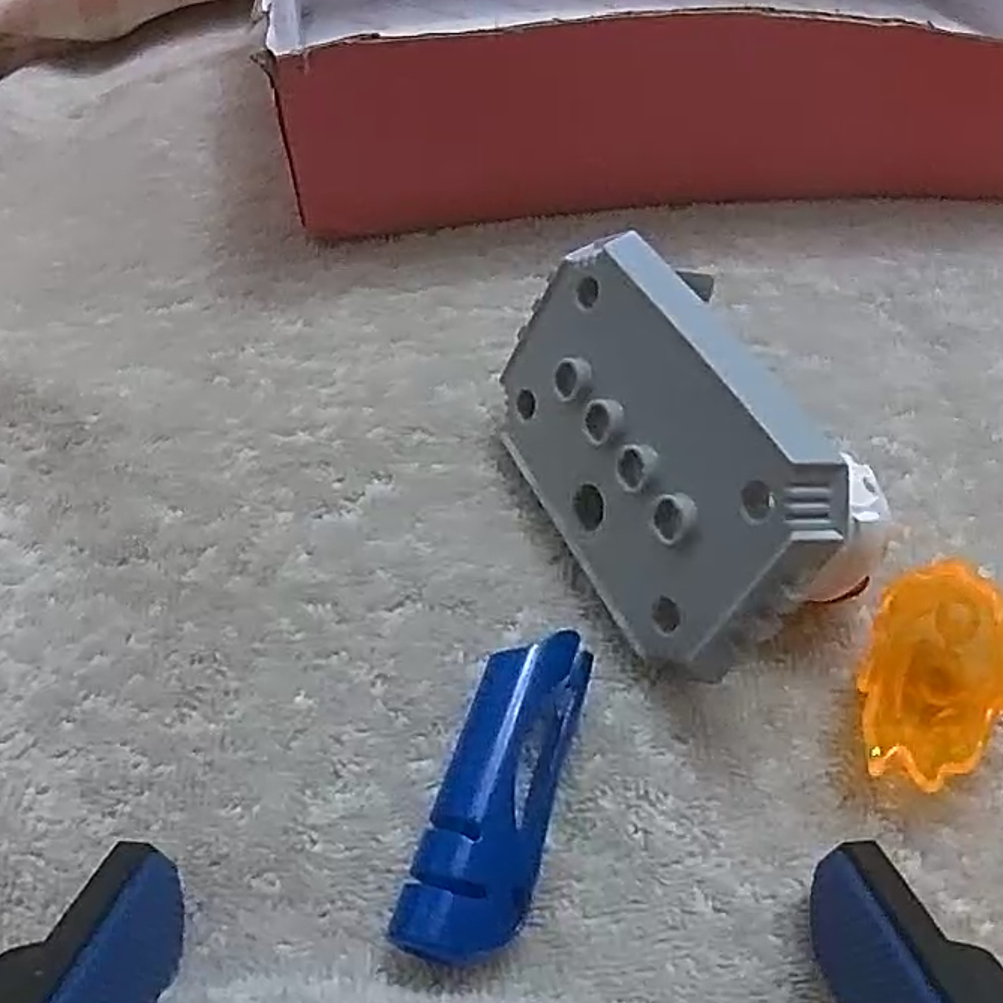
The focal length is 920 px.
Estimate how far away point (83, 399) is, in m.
0.169
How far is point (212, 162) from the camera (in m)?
0.223
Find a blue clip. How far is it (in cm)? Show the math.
Position in the image: (494, 796)
Edge pixels: (439, 966), (564, 630)
Size in pixels = sqrt((564 - 439)**2 + (966 - 630)**2) = 358 px
Real size ~ 4.8 cm
Depth = focal length * real size / size in pixels = 920 * 4.8 / 358 = 12.3 cm
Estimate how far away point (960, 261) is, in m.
0.194
